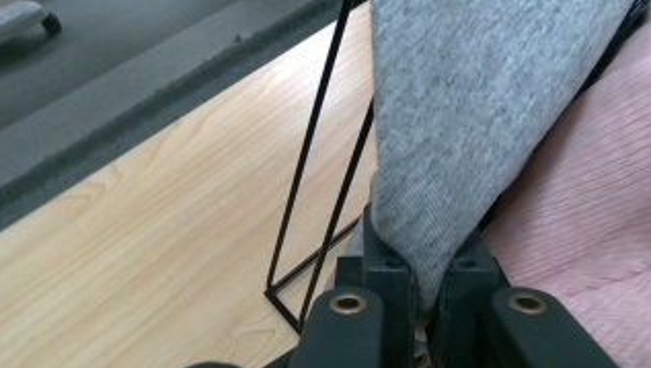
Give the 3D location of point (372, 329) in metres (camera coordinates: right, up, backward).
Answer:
(0.007, -0.021, -0.063)

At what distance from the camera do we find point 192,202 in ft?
1.025

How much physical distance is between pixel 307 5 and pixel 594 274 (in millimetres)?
1571

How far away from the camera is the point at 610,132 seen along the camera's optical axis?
0.290ft

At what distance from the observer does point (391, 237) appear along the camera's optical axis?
84mm

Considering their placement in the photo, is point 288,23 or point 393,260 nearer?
point 393,260

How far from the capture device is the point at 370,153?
320 mm

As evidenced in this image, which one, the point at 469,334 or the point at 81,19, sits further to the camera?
the point at 81,19

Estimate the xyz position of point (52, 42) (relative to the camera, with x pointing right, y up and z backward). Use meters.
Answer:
(-0.869, 0.450, -1.529)

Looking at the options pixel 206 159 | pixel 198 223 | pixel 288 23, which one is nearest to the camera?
pixel 198 223

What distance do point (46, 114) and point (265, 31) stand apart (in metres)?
0.667

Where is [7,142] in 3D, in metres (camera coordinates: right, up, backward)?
(-0.840, 0.106, -1.264)

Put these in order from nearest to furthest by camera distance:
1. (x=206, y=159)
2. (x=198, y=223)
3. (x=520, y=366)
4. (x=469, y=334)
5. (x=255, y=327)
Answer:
(x=520, y=366)
(x=469, y=334)
(x=255, y=327)
(x=198, y=223)
(x=206, y=159)

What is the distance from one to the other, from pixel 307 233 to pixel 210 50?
1.262 meters

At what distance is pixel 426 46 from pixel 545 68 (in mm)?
24

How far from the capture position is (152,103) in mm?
1294

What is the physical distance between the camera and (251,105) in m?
0.366

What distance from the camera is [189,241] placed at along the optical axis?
29.3 cm

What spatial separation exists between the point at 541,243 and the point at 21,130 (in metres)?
1.485

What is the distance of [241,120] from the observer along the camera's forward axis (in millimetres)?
357

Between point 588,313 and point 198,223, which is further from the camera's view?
point 198,223

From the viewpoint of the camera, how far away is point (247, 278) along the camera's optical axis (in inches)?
10.67
